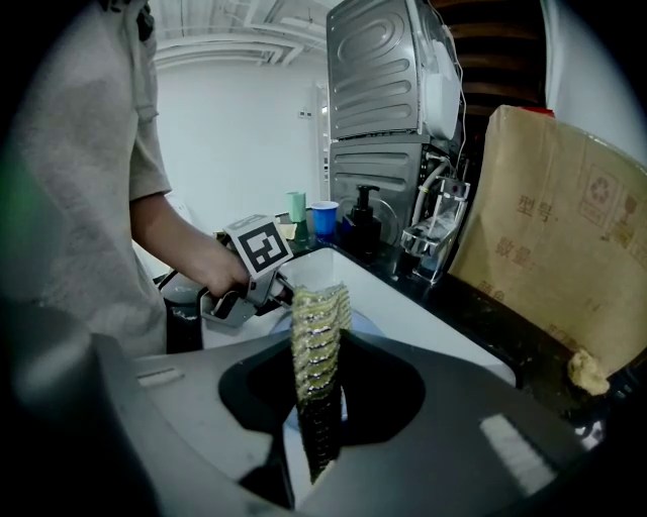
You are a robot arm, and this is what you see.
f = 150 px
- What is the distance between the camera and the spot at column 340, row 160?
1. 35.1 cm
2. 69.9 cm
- 2.
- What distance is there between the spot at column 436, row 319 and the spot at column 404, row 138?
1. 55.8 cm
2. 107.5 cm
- 1.
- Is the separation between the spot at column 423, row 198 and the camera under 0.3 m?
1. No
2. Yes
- 1.
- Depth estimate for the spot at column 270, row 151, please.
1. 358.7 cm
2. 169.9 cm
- 2.
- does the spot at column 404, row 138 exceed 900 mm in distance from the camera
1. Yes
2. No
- 2.
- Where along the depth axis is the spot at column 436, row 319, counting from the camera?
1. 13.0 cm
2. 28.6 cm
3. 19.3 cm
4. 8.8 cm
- 3.
